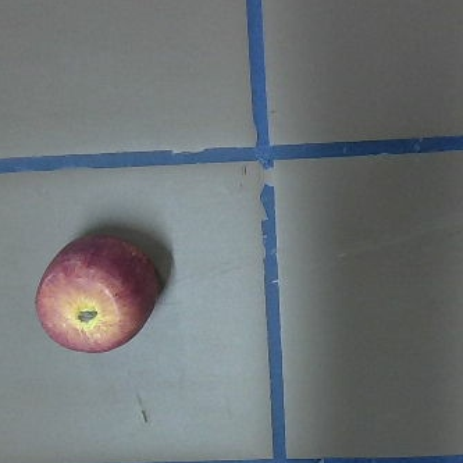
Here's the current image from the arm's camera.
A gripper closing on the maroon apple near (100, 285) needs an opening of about 7 centimetres.
